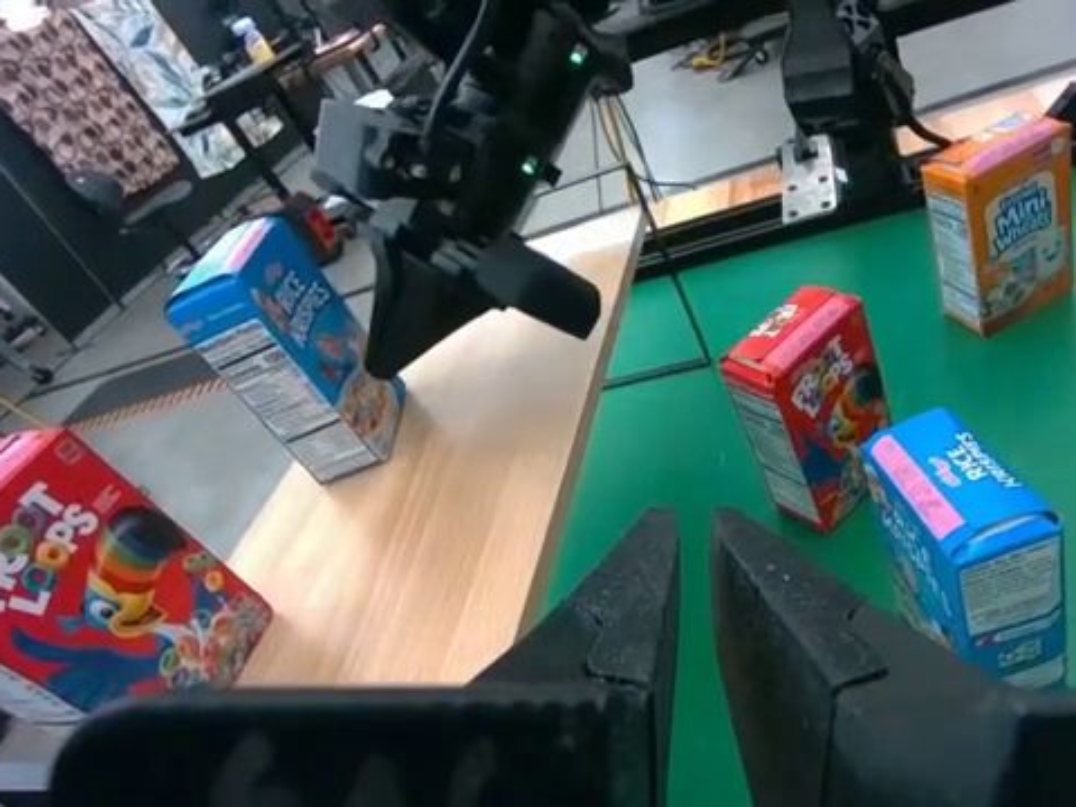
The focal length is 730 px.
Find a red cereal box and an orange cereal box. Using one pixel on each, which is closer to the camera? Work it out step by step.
Red cereal box: at (803, 368), depth ≈ 36.7 cm
Orange cereal box: at (1003, 175), depth ≈ 43.2 cm
Compare the depths: 36.7 < 43.2
Closer: red cereal box
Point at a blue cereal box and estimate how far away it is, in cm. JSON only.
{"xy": [258, 312], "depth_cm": 32.6}
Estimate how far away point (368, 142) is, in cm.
31.3
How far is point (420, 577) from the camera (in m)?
0.312
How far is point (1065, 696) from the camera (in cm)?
3.5
